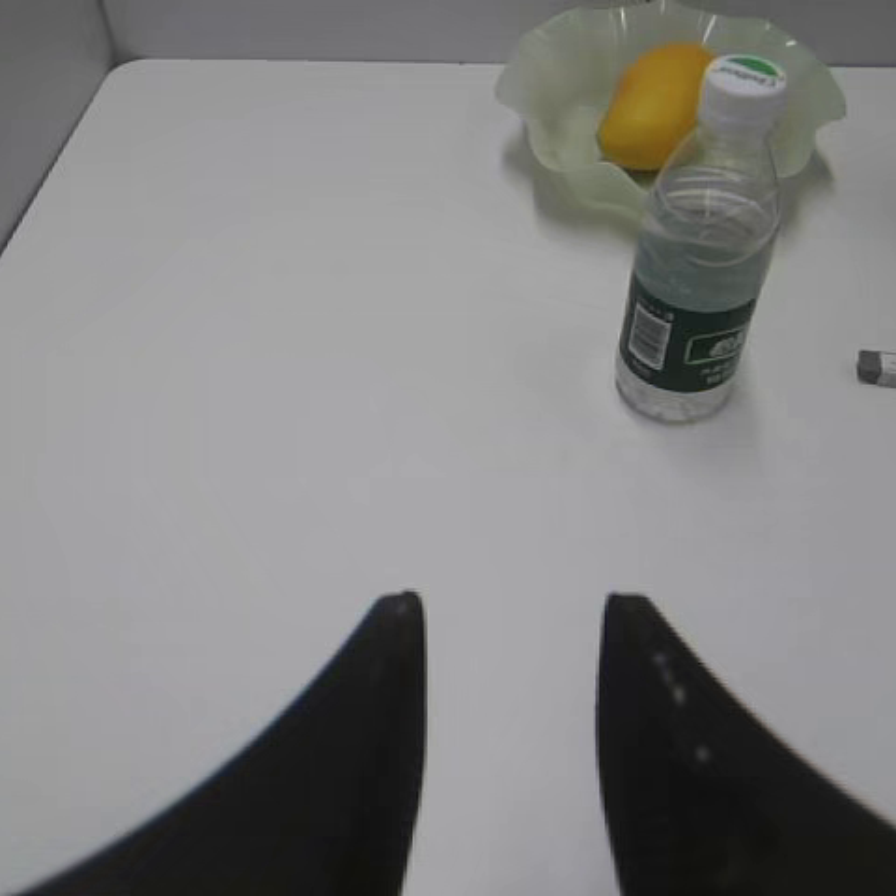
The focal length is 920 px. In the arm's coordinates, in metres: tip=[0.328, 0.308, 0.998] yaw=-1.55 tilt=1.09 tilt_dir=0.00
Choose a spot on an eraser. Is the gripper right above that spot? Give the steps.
Eraser: at (882, 368)
Spot straight below the gripper: below the image
Error right in the image ~ 0.202 m
Error up in the image ~ 0.275 m
Image right, in the arm's axes = (cos(yaw), sin(yaw)) = (cos(-1.55), sin(-1.55)) = (0.021, -1.000)
Image up, in the arm's axes = (-sin(yaw), cos(yaw)) = (1.000, 0.021)
Move = error right * image right + error up * image up = 0.202 * (0.021, -1.000) + 0.275 * (1.000, 0.021) = (0.279, -0.196) m
Target = tip + move = (0.328, 0.308) + (0.279, -0.196) = (0.607, 0.112) m
Length of the move = sqrt(0.279**2 + (-0.196)**2) = 0.341 m
Lined up (within 0.02 m)? 0.341 >= 0.02, so no
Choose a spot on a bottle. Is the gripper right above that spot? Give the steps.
Bottle: at (710, 223)
Spot straight below the gripper: below the image
Error right in the image ~ 0.089 m
Error up in the image ~ 0.253 m
Image right, in the arm's axes = (cos(yaw), sin(yaw)) = (cos(-1.55), sin(-1.55)) = (0.021, -1.000)
Image up, in the arm's axes = (-sin(yaw), cos(yaw)) = (1.000, 0.021)
Move = error right * image right + error up * image up = 0.089 * (0.021, -1.000) + 0.253 * (1.000, 0.021) = (0.255, -0.084) m
Target = tip + move = (0.328, 0.308) + (0.255, -0.084) = (0.583, 0.224) m
Length of the move = sqrt(0.255**2 + (-0.084)**2) = 0.268 m
Lined up (within 0.02 m)? 0.268 >= 0.02, so no
